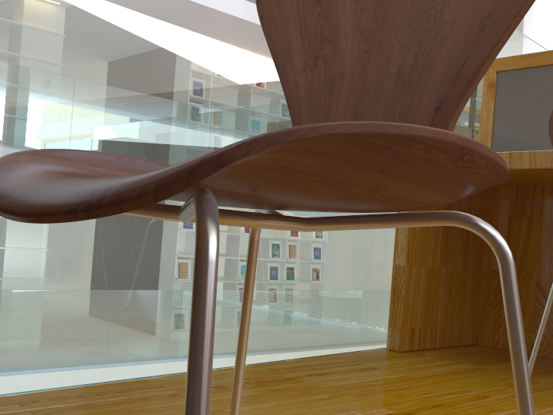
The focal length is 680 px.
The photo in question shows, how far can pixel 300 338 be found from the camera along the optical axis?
6.02ft

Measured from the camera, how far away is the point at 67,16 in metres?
1.30

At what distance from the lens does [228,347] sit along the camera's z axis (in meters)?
1.64

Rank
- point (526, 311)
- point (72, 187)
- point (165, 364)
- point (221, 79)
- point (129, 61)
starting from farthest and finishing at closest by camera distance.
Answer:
1. point (526, 311)
2. point (221, 79)
3. point (165, 364)
4. point (129, 61)
5. point (72, 187)

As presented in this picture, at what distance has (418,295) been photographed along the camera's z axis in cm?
215

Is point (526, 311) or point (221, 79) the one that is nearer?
point (221, 79)

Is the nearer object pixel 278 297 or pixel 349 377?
pixel 349 377

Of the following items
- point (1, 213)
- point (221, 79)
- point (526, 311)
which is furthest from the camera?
point (526, 311)

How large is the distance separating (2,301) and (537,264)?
1.71 metres

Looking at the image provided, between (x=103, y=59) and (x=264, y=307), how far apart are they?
2.39 feet

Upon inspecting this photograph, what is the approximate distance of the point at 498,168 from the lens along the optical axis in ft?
1.50

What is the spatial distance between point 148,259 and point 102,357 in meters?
0.22

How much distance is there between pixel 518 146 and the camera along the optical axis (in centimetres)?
240

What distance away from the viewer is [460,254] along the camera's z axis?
2306mm

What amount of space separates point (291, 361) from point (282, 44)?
1.20m

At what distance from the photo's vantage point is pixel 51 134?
4.20 ft

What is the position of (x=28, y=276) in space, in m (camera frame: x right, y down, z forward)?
(-0.46, 0.13, 1.25)

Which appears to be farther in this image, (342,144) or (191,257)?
(191,257)

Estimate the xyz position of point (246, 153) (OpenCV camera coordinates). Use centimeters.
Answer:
(-1, -3, 34)

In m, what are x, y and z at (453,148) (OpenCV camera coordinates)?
(0.10, -0.03, 0.41)

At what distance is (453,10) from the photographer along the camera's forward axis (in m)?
0.60

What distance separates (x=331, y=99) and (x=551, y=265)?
5.84 ft

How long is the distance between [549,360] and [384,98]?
1.82 metres
